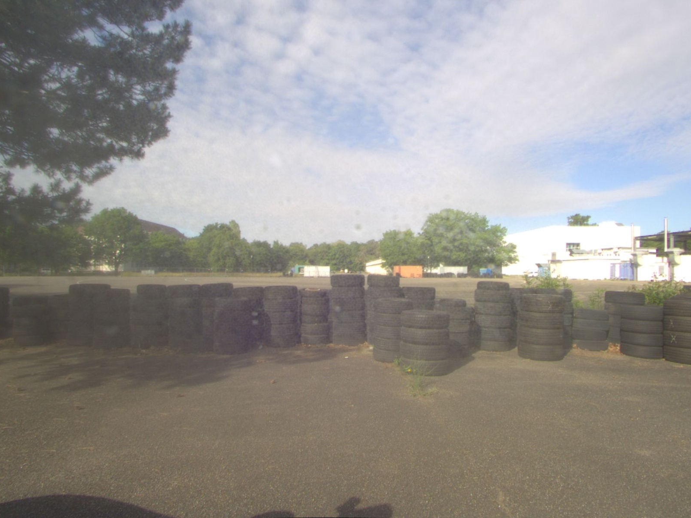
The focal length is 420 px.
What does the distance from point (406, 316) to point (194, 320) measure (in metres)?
4.25

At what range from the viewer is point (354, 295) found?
7.99 m

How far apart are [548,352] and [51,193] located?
40.9 feet

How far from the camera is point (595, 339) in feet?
26.9

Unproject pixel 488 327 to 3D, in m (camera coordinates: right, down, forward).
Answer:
(2.55, 1.18, 7.71)

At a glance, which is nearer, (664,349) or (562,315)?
(562,315)

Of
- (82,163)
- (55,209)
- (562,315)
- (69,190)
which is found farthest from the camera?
(69,190)

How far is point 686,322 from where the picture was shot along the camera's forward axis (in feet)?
23.9

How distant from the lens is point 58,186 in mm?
11333

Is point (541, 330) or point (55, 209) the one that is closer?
point (541, 330)

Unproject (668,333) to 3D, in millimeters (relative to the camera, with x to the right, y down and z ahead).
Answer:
(5590, 1256, 7644)

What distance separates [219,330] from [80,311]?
309 cm

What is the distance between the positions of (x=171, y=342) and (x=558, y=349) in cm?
678

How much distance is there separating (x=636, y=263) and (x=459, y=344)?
7867cm

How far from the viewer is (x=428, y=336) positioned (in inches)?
225

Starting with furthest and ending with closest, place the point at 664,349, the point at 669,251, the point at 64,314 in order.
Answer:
the point at 669,251, the point at 64,314, the point at 664,349

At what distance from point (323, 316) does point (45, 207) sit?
9603 mm

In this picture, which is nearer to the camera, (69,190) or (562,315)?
(562,315)

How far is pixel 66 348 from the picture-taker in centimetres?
763

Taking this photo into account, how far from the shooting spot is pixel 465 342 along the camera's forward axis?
7.10 metres

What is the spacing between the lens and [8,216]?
32.9 feet

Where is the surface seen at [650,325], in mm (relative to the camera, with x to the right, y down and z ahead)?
(5276, 1113, 7625)

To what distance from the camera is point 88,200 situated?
36.2 feet
